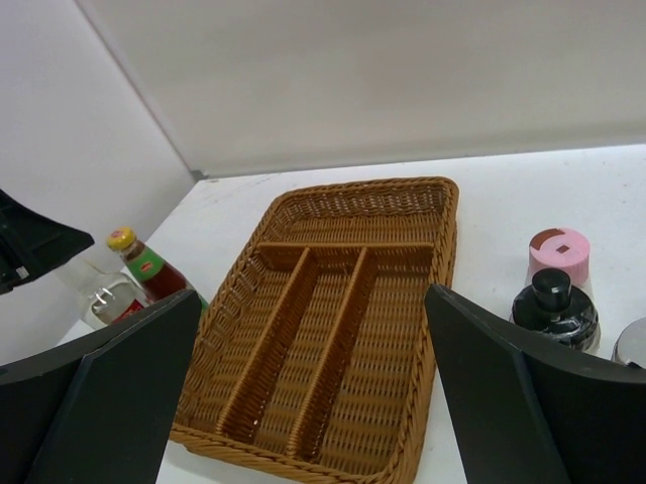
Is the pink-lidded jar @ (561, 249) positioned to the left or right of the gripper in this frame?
Right
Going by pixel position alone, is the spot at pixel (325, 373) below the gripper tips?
Yes
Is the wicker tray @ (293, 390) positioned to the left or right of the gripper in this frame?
Left
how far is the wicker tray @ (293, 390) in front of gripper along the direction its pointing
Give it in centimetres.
8.0 cm
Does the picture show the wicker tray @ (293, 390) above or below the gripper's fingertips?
Below
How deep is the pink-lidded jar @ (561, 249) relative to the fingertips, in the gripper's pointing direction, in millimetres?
128 mm
